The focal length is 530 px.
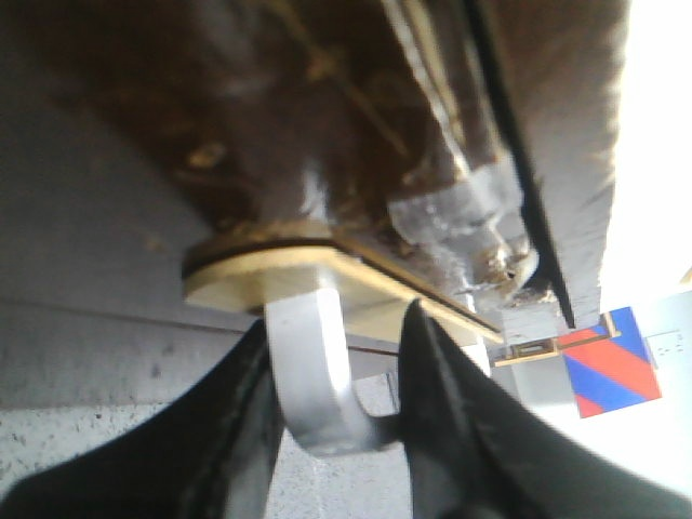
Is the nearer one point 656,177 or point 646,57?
point 646,57

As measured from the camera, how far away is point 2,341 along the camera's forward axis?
0.110 metres

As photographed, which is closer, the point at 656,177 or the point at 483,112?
the point at 483,112

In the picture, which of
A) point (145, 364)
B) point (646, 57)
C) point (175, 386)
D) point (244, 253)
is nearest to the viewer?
point (646, 57)

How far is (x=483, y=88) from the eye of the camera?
62 mm

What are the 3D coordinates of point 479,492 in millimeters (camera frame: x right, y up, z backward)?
(18, -36, -74)

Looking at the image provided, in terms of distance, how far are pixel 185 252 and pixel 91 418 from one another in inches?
7.42

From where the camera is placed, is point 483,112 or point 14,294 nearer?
point 483,112

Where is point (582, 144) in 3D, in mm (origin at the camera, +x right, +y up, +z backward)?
(34, 13, -77)

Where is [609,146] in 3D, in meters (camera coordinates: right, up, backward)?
(0.039, 0.013, -0.080)

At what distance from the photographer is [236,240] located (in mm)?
86

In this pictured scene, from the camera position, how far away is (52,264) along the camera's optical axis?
8.2 cm

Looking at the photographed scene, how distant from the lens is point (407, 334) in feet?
0.376

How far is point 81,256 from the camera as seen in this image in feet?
0.266

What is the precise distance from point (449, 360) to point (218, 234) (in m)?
0.047

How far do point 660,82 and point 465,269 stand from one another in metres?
0.068

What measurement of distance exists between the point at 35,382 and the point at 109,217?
0.102m

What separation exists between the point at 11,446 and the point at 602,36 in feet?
0.761

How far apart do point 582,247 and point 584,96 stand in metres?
0.071

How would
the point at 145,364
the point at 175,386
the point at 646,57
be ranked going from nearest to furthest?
the point at 646,57 → the point at 145,364 → the point at 175,386

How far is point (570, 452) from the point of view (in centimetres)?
7.2

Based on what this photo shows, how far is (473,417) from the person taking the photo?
8.2cm

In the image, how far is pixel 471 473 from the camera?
0.253 ft
